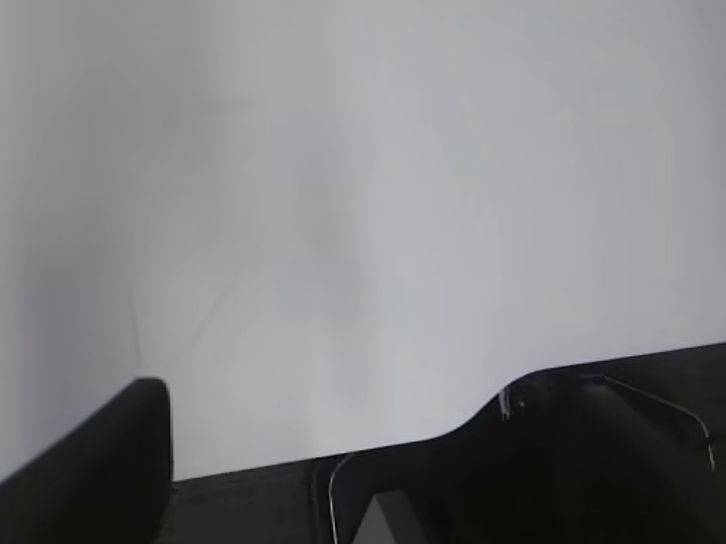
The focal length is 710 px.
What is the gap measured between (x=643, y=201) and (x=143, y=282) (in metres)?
0.253

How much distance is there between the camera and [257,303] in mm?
344

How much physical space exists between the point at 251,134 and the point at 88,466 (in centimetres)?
27.3

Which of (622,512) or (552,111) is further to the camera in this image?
(552,111)

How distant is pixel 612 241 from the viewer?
1.188 feet

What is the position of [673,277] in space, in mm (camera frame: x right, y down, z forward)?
(158, 3, 364)

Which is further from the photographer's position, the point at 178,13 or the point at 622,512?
the point at 178,13

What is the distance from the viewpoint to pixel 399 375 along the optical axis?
34.9cm

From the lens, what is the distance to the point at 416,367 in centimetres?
35.0

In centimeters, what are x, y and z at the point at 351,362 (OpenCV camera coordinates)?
(-0.6, 4.4, 34.7)

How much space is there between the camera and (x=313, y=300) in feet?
1.137

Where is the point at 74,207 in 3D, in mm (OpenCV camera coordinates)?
(-137, -31, 338)

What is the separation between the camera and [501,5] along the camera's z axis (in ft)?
1.185

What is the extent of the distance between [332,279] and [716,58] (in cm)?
23.3

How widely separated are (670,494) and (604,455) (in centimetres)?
1.8

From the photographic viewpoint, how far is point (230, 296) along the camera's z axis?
343 millimetres

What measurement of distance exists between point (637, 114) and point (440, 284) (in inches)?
5.38

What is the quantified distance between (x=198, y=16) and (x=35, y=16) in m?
0.077

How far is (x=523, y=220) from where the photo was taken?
14.10 inches

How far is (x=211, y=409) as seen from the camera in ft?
1.116
